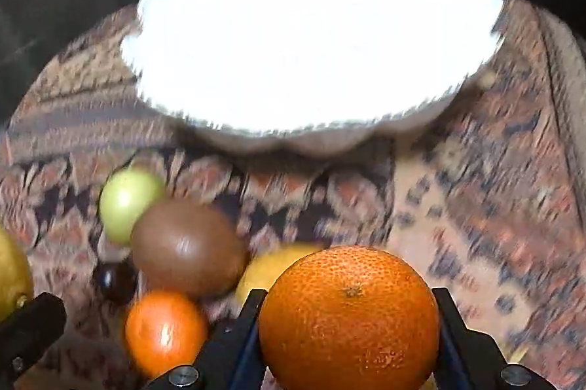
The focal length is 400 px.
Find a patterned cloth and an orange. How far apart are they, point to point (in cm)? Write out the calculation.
Patterned cloth: pixel (525, 204), depth ~ 24.0 cm
Orange: pixel (347, 322), depth ~ 8.7 cm
Gap in the image plane ~ 11.5 cm
Depth gap = 24.0 - 8.7 = 15.3 cm
Straight-line distance = sqrt(gap in the image plane**2 + depth gap**2) = sqrt(11.5**2 + 15.3**2) = 19.1 cm
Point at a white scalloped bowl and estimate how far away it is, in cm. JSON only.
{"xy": [310, 42], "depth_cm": 33.1}
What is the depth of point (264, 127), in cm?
20.6
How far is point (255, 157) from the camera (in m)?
0.270
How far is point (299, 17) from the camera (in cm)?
34.7
